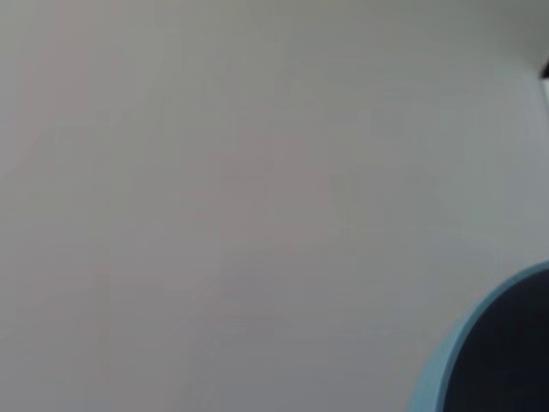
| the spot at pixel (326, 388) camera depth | 38.3 cm |
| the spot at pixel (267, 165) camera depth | 45.7 cm |
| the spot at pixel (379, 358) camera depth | 40.5 cm |
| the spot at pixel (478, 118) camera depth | 56.9 cm |
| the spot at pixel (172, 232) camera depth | 40.4 cm |
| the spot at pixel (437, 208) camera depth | 49.4 cm |
